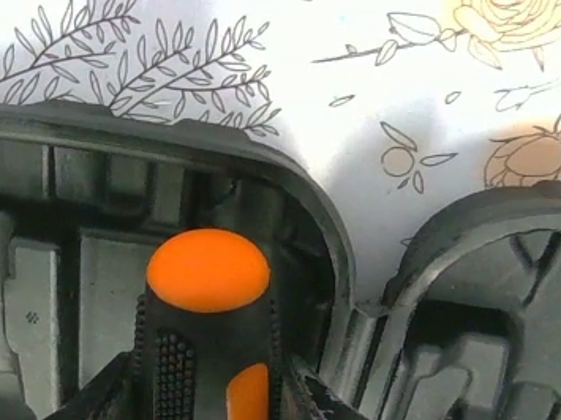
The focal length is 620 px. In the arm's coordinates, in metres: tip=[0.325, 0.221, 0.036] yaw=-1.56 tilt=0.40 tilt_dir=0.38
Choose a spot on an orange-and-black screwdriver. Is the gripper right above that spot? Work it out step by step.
Orange-and-black screwdriver: at (207, 376)
Spot straight below the gripper: (208, 365)
Gap right in the picture ≈ 0.004 m
Gap up in the picture ≈ 0.017 m
Picture right, in the arm's axes = (cos(yaw), sin(yaw)) = (cos(-1.56), sin(-1.56)) = (0.011, -1.000)
Picture up, in the arm's axes = (-sin(yaw), cos(yaw)) = (1.000, 0.011)
Move = gap right × picture right + gap up × picture up = 0.004 × (0.011, -1.000) + 0.017 × (1.000, 0.011) = (0.017, -0.004) m
Target = tip + move = (0.325, 0.221) + (0.017, -0.004) = (0.342, 0.217) m
Distance to move = √(0.017² + (-0.004)²) = 0.017 m
Lined up (within 0.02 m)? 0.017 < 0.02, so yes
